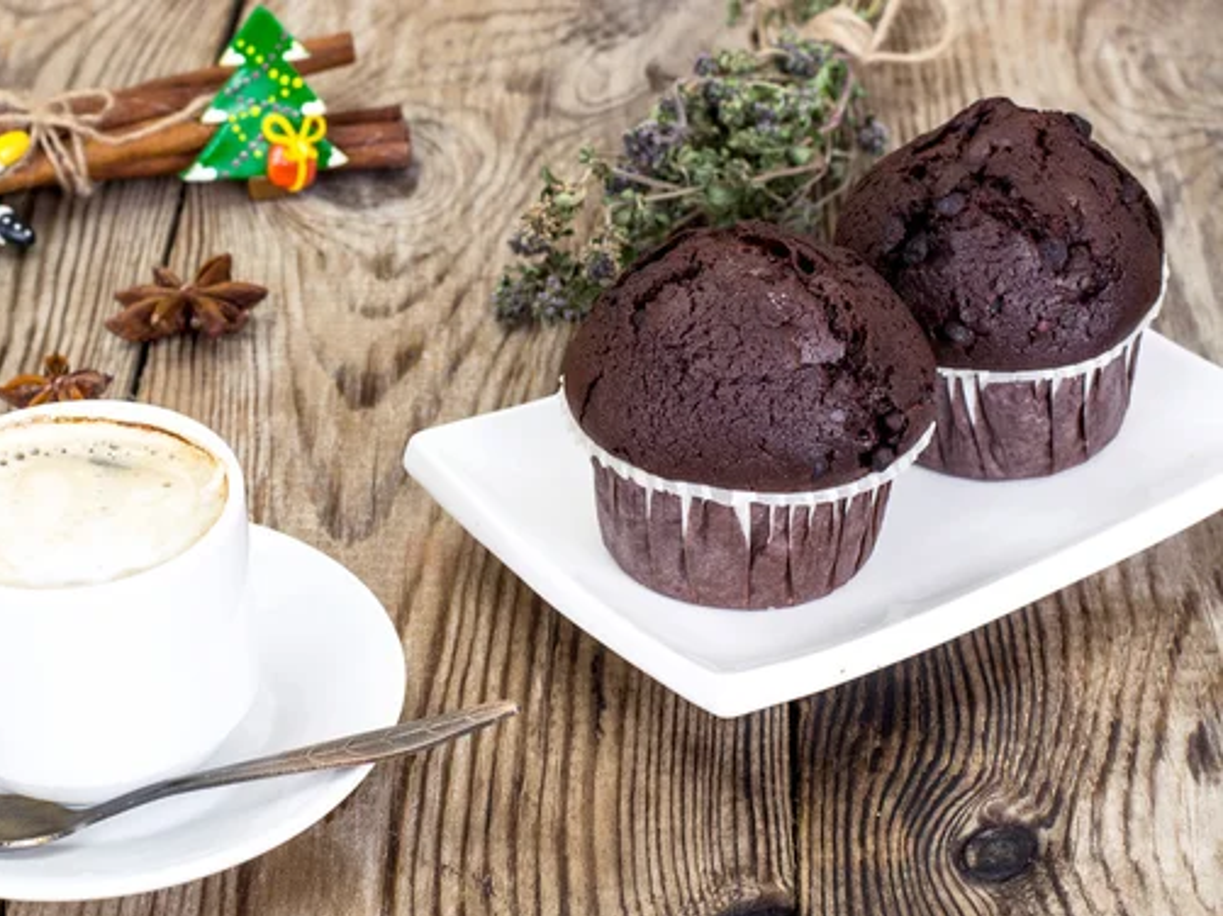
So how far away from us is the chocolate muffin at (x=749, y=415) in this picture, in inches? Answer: 23.9 inches.
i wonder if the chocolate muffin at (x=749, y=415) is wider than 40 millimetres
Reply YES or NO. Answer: YES.
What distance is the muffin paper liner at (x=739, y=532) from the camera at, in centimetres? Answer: 62.2 centimetres.
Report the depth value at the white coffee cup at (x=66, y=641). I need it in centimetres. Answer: 53.8 centimetres.
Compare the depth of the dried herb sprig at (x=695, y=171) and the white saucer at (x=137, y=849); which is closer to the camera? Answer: The white saucer.
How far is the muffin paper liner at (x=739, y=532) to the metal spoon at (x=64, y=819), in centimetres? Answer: 15.7 centimetres.
